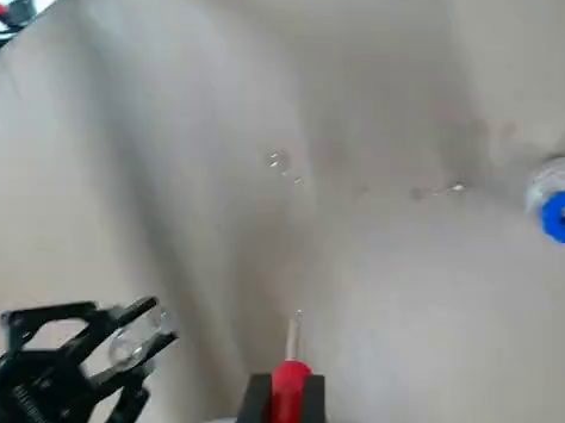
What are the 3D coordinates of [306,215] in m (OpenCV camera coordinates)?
(0.027, 0.004, 0.506)

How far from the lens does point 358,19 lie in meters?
0.432

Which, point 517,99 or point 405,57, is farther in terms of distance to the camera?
point 405,57

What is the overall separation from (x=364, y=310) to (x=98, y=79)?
44.4 cm

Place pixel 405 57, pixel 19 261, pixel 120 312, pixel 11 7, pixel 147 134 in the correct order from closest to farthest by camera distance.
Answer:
pixel 120 312
pixel 405 57
pixel 147 134
pixel 11 7
pixel 19 261

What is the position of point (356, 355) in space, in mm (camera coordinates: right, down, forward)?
(85, 165, 515)

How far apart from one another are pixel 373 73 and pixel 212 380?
1.501ft

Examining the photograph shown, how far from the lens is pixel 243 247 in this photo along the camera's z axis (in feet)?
1.837

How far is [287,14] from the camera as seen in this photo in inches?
18.35

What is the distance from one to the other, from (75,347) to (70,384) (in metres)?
0.025

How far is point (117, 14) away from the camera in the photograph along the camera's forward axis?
0.577 m

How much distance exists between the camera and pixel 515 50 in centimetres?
37.1

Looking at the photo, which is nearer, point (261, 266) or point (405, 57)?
point (405, 57)

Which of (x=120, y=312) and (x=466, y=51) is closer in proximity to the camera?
(x=120, y=312)

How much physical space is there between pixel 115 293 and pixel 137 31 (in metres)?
0.369

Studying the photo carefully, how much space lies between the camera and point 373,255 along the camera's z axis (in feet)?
1.564

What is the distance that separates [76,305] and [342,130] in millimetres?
285

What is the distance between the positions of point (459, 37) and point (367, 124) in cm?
11.0

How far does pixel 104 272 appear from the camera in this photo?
0.700 meters

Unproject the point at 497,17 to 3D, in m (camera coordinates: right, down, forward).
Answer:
(0.177, -0.160, 0.373)

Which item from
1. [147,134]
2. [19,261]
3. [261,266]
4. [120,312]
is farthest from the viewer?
[19,261]

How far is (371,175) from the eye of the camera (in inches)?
18.07

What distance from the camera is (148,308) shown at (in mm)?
368
